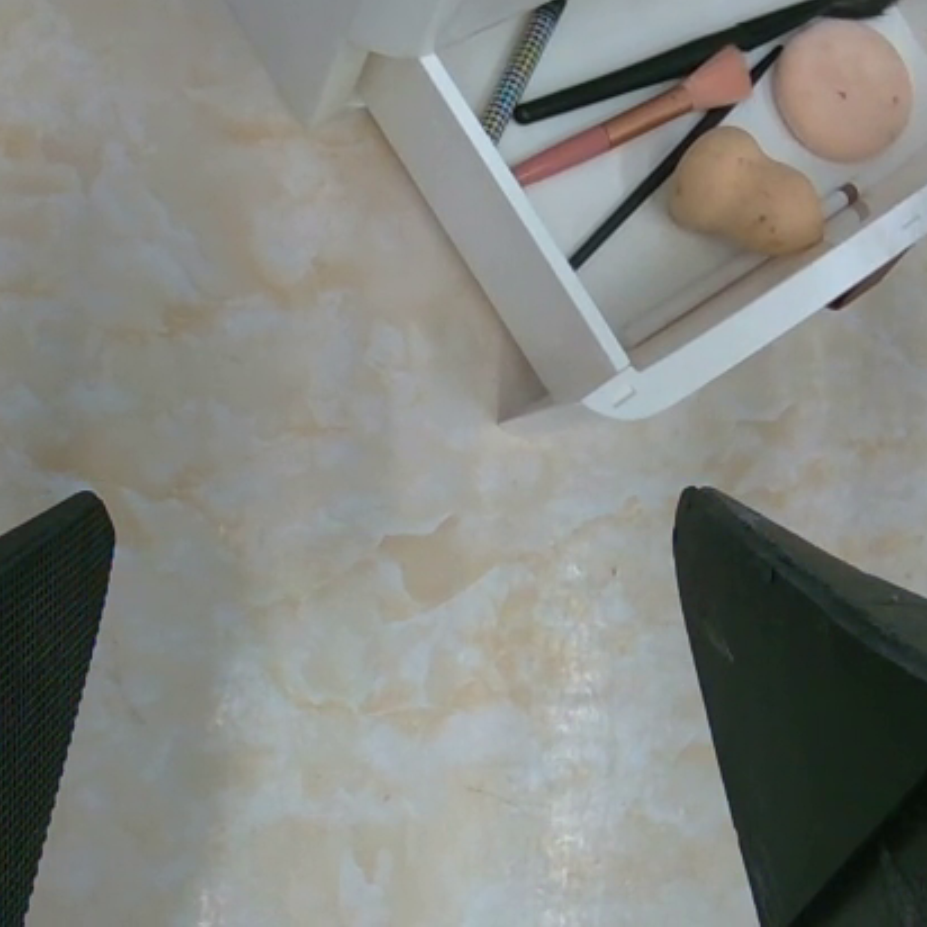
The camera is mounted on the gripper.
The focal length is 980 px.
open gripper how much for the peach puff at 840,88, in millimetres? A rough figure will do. 58 millimeters
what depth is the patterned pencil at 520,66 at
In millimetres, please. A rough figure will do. 362 millimeters
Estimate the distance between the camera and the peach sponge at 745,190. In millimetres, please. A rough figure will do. 339 millimeters
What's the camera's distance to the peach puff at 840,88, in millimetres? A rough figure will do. 384 millimeters
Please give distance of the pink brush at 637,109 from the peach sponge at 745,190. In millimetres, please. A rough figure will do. 56 millimeters
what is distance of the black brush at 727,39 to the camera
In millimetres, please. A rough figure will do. 378 millimeters
